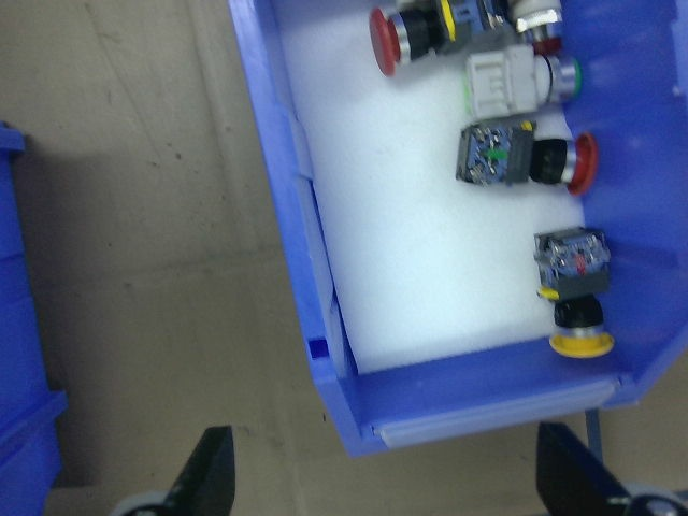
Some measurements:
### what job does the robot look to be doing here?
It looks like bin picking, with the gripper above a bin of push-button switches.

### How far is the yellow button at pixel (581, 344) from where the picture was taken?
32.3 centimeters

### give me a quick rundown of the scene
A blue plastic bin with a white base holds several push-button switches, mostly toward its upper and right side. Another blue plastic container is partly visible at the left edge, on a brownish surface. Two dark gripper fingers show at the bottom of the frame.

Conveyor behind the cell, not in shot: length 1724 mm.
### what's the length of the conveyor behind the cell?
The conveyor is 1724 mm long.

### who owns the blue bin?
Can't tell from the photo.

